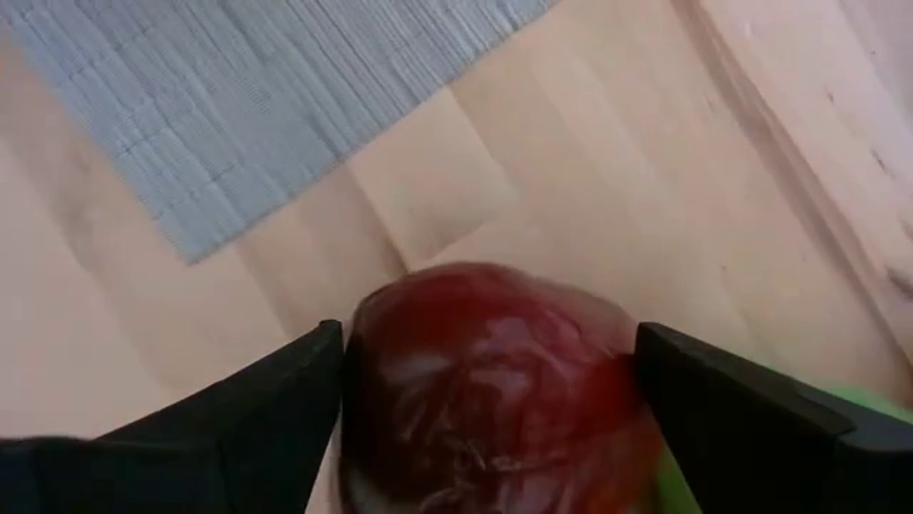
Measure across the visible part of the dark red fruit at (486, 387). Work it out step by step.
Physical span ≈ 6.4 cm
Edge pixels: (345, 387), (636, 387)
Apparent span = 636 − 345 = 291 px
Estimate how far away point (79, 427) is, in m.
0.151
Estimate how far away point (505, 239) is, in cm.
15.9
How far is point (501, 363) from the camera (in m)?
0.090
